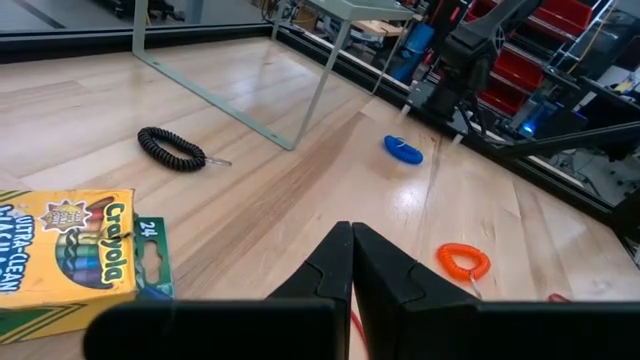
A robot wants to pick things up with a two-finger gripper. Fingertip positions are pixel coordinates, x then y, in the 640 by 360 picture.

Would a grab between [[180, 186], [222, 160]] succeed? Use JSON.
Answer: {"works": false, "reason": "slips"}

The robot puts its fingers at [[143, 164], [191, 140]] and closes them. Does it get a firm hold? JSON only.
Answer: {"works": true}

